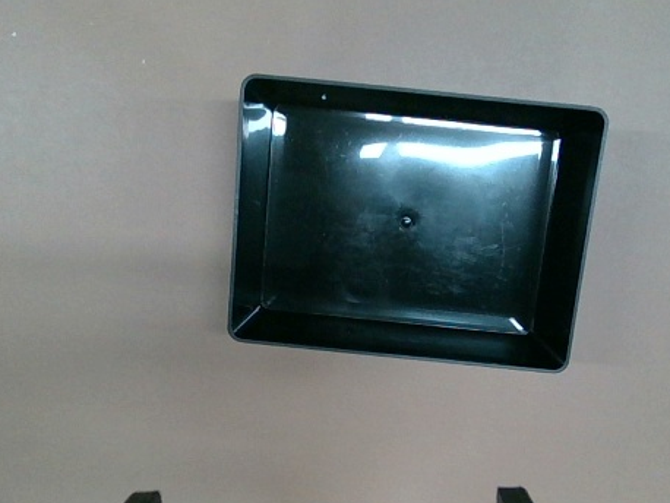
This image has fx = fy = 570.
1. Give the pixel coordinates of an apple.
I don't see an apple.
2. Can you tell how far pixel column 233, row 73 is from the camera? A rough figure will do.
Its depth is about 61 cm.
3. Locate the box with one point.
column 574, row 231
